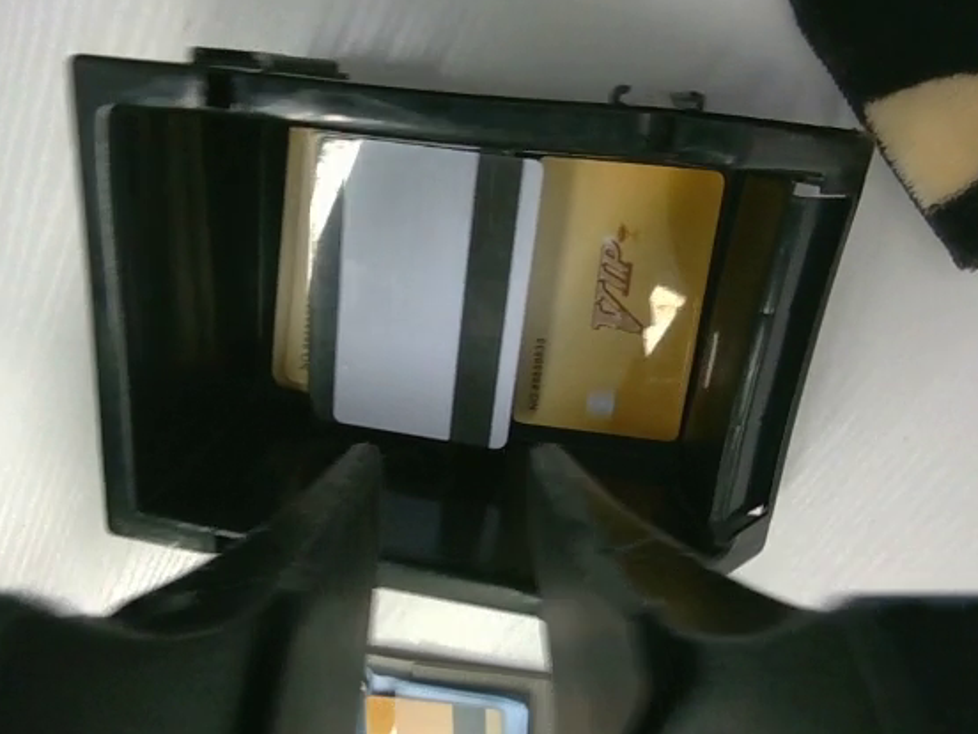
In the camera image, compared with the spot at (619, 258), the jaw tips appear lower.
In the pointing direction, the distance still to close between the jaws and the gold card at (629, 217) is 9.7 centimeters.
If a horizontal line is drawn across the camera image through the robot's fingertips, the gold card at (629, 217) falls above it.
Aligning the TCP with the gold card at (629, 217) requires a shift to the right.
